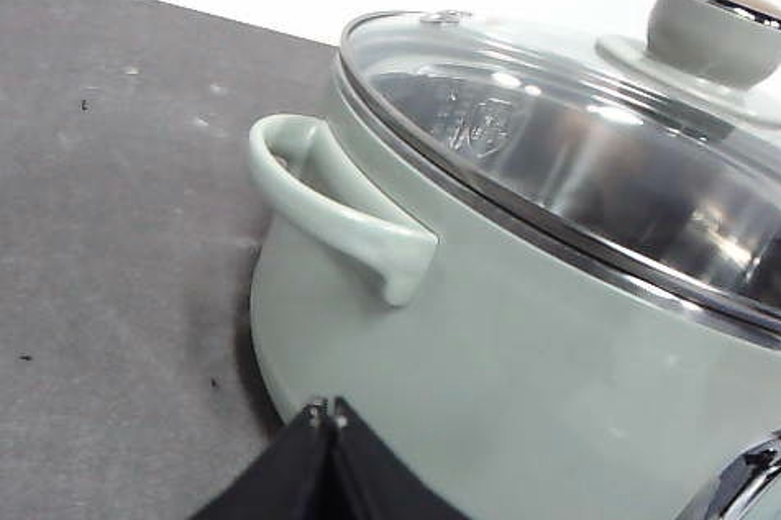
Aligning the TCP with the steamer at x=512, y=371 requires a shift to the right.
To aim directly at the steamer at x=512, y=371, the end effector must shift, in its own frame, down.
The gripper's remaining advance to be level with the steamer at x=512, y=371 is 69 mm.
